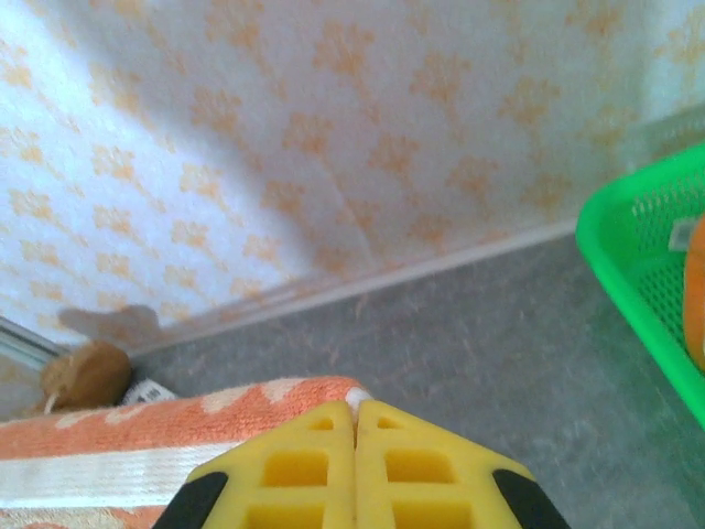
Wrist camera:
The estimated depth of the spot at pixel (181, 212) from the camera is 53 centimeters.
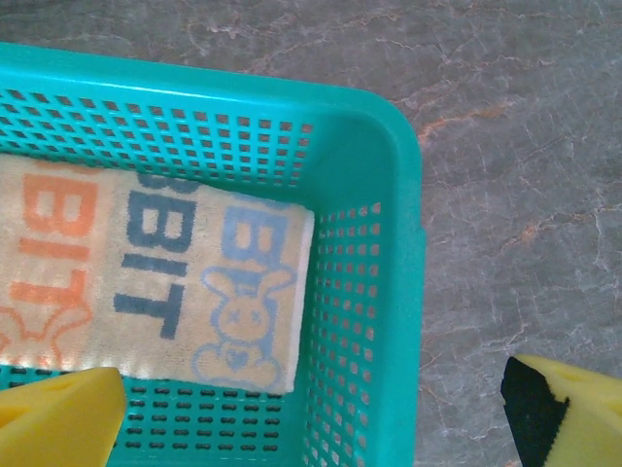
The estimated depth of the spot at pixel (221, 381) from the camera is 23 centimeters.
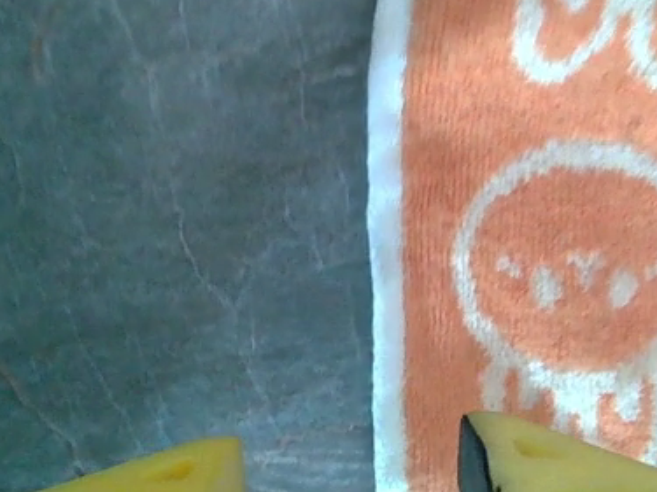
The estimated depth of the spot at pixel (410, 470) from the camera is 14 centimeters.
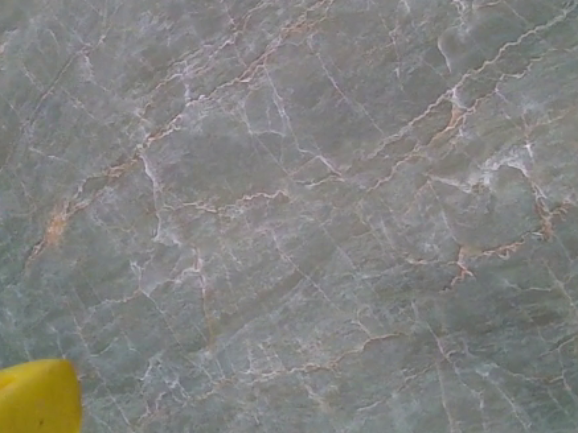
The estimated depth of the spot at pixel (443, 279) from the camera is 18 centimeters.
